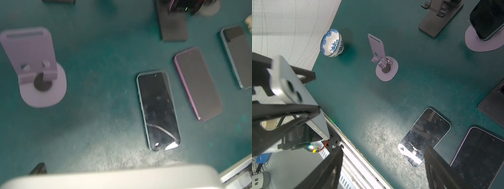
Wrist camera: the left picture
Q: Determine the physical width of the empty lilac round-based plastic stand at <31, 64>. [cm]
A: around 6.4 cm
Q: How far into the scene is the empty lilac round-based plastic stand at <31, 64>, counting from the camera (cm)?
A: around 24.5 cm
